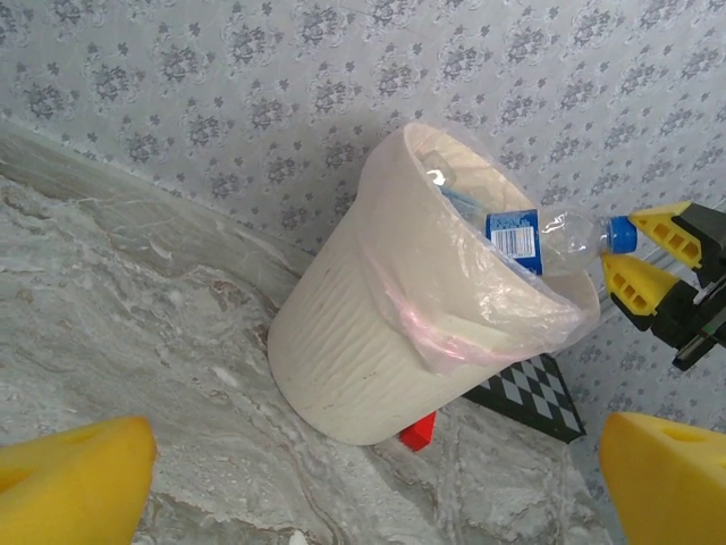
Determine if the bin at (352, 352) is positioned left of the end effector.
Yes
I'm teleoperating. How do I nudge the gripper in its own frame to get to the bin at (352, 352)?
21 mm left / 185 mm down / 290 mm forward
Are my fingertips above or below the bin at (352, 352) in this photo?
Below
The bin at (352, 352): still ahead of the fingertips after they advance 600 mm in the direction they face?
No
